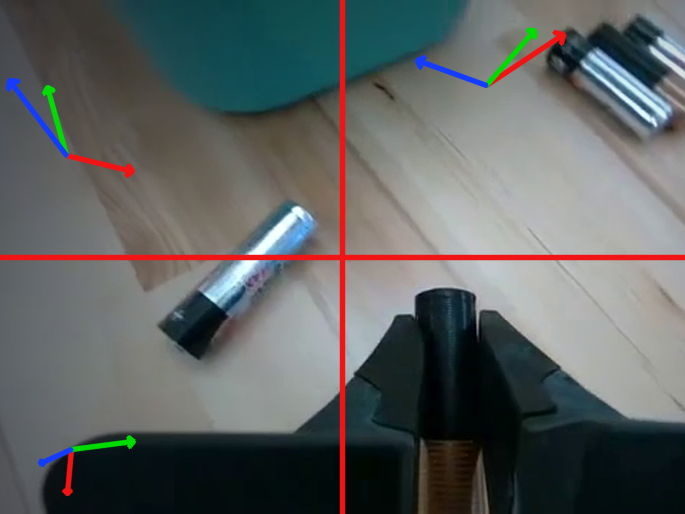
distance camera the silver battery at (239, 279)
5.1 in
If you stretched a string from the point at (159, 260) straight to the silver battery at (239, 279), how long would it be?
1.2 in
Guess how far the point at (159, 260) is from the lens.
5.6 in
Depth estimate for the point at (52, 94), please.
6.8 in
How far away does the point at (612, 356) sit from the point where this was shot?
4.9 in
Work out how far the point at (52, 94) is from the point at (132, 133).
1.4 in
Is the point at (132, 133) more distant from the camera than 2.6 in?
Yes
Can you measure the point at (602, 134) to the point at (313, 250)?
4.4 in
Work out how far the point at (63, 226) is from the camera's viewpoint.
5.9 in
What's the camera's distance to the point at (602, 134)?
6.2 in
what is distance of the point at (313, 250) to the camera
5.6 in
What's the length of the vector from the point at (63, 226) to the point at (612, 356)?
6.6 in
